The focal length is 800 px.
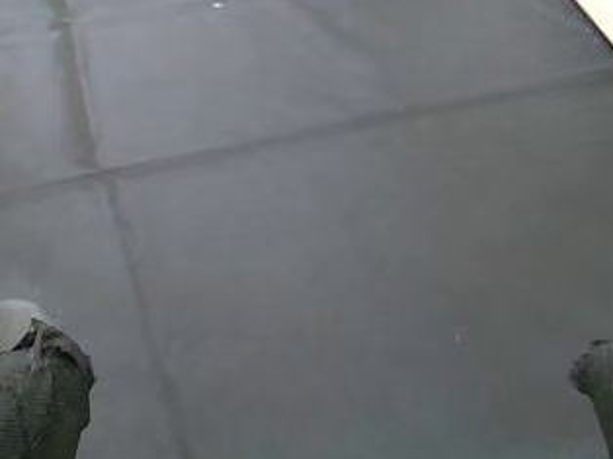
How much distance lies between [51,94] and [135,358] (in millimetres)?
205

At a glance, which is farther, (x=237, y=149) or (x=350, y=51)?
(x=350, y=51)

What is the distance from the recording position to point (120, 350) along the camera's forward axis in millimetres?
229

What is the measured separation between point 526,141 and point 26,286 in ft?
0.636

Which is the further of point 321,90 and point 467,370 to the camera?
point 321,90

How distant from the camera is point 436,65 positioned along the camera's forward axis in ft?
1.228

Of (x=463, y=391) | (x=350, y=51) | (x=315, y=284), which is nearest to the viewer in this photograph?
(x=463, y=391)

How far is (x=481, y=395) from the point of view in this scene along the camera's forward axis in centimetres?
20.5

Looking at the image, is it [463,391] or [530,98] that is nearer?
[463,391]

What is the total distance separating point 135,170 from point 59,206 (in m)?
0.034

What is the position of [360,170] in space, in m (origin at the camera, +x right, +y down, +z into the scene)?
(0.020, -0.022, 0.303)

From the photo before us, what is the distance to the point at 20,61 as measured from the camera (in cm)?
42.6

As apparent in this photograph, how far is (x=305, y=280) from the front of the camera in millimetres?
250

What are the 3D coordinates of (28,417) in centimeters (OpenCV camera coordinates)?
(-2.8, 1.9, 7.8)

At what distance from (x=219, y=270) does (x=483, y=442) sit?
0.344ft

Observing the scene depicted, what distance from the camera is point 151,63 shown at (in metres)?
0.408

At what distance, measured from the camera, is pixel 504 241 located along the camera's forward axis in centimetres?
25.8

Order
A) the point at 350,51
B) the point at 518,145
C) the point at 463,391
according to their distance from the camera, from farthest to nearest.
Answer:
the point at 350,51, the point at 518,145, the point at 463,391

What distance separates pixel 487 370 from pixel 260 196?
0.381 ft

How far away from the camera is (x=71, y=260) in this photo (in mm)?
269

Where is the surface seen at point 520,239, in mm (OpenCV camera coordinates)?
(70, 4, 259)

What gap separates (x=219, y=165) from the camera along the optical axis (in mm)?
315

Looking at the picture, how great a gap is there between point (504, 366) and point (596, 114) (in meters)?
0.154
